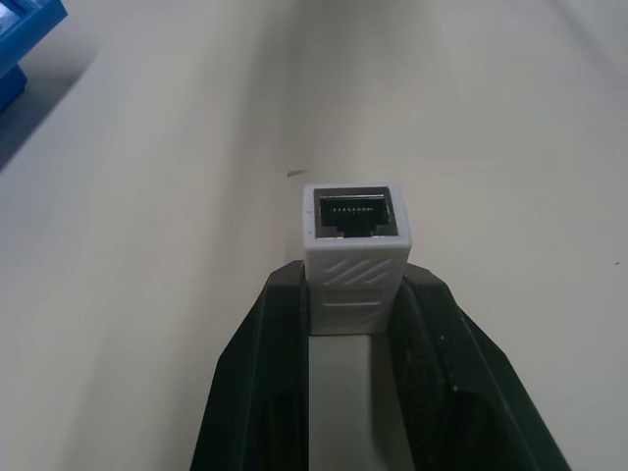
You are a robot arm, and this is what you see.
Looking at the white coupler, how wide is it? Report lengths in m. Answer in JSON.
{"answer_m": 0.020}
